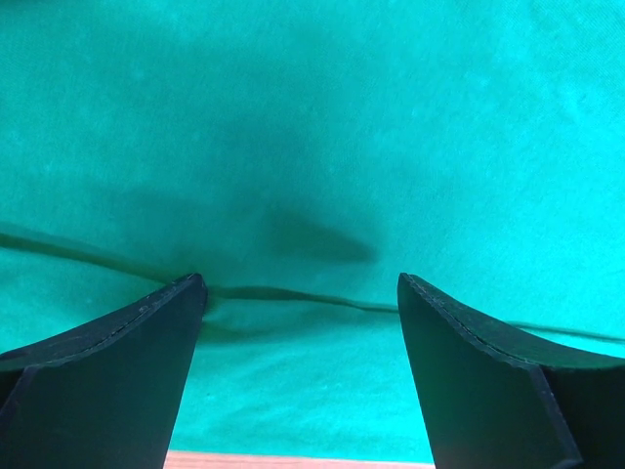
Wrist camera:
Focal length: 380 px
estimated depth of the spot at (455, 217) ... 15.9 cm
estimated depth of the spot at (438, 242) ... 16.4 cm
estimated depth of the spot at (84, 208) ... 13.0 cm
estimated depth of the spot at (55, 194) ... 12.6 cm
